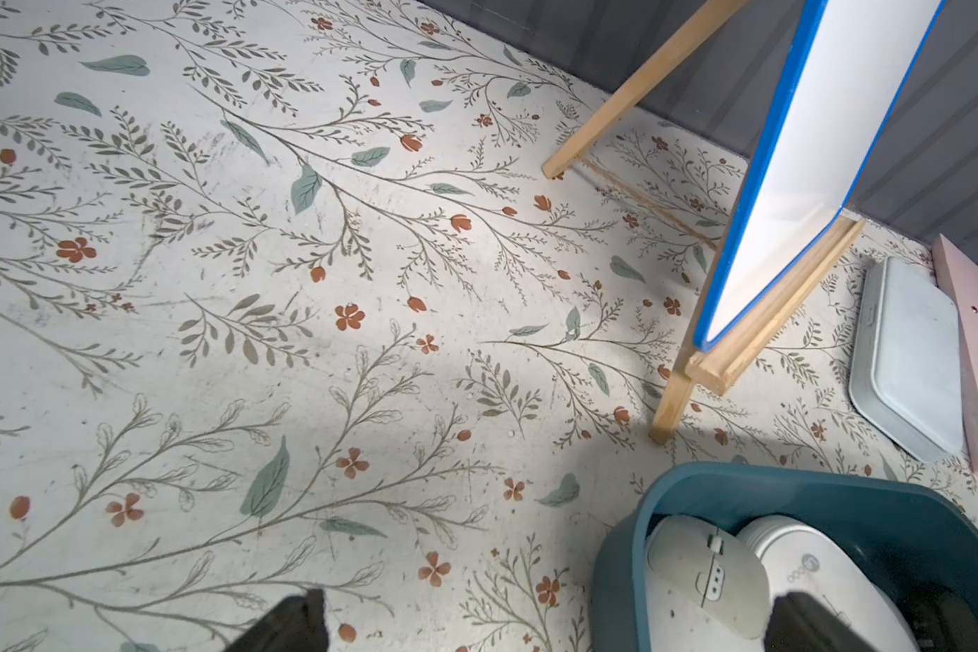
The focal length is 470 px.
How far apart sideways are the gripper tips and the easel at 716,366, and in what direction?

About 8.8 cm right, I think.

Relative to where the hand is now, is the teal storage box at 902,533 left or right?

I'd say right.

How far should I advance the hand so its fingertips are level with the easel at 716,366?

About 14.3 cm.

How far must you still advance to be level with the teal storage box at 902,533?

15.3 cm in the pointing direction.

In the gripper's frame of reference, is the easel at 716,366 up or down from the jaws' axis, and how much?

The gripper should go 2.4 cm down.

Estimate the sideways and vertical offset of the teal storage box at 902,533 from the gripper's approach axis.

Move 22.8 cm right and 14.1 cm down.

